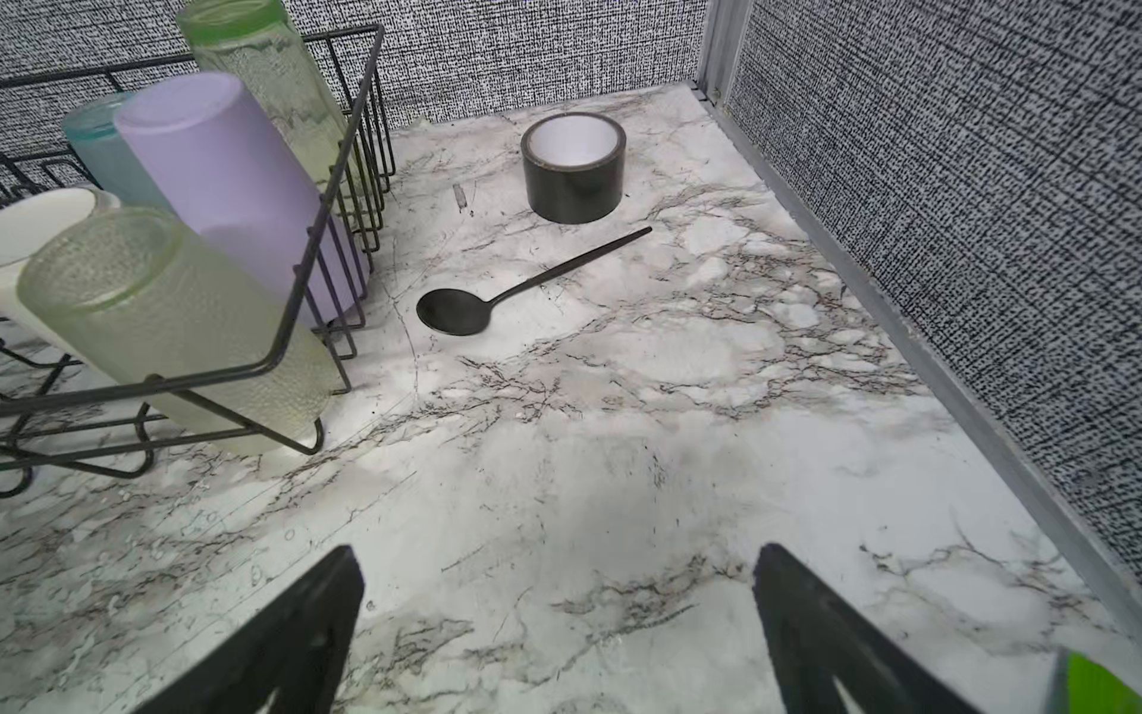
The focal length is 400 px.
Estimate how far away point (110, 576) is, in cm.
22.4
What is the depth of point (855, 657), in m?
0.065
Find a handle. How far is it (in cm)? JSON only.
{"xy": [600, 251], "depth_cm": 33.6}
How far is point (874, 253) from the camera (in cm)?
35.6
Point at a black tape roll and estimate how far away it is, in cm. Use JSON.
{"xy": [568, 197], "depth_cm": 34.2}
